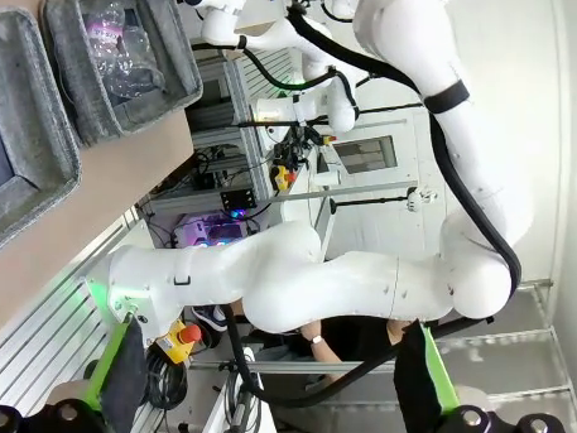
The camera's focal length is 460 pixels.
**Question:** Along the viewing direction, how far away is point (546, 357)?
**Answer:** 282.0 cm

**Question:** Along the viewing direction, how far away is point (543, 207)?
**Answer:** 275.2 cm

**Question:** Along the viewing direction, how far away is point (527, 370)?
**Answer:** 278.9 cm

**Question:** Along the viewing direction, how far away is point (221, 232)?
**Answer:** 261.4 cm

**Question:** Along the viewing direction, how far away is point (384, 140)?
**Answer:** 263.4 cm

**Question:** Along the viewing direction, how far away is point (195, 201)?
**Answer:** 199.4 cm

